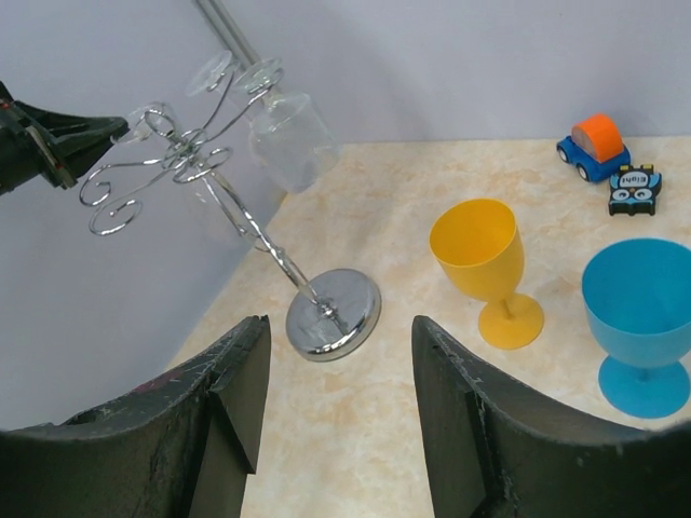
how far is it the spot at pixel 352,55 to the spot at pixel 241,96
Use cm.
39 cm

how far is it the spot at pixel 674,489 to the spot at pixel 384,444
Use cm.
52 cm

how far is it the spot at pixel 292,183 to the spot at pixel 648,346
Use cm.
36 cm

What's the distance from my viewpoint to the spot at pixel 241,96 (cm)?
44 cm

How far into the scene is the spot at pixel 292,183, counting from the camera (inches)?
20 in

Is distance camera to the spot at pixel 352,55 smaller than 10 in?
no

